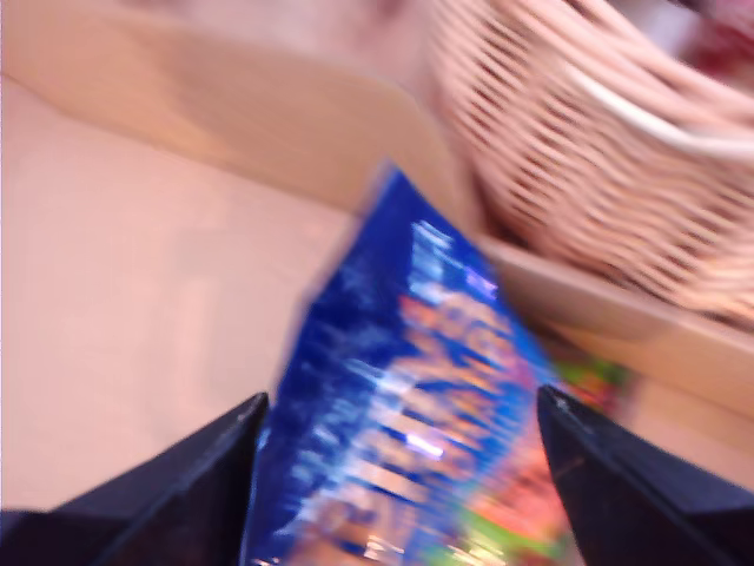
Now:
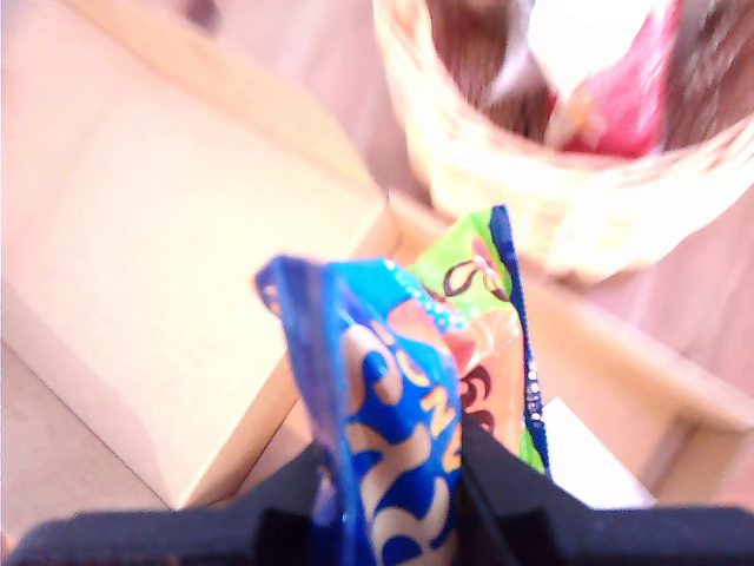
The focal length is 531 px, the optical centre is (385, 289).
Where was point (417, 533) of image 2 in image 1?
moved
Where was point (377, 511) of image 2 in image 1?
moved
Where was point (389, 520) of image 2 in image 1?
moved
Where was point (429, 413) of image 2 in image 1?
moved
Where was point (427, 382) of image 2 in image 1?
moved
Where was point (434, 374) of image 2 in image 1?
moved
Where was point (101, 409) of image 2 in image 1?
out of view
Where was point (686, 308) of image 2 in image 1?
out of view
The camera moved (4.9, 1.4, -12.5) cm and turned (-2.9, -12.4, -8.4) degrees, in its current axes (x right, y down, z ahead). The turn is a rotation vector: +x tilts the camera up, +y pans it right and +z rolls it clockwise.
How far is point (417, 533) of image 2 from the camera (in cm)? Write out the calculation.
Same point in image 1: it moved, so can't triangulate
Depth ~ 8.3 cm
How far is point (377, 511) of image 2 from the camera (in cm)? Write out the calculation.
Same point in image 1: it moved, so can't triangulate
Depth ~ 8.0 cm
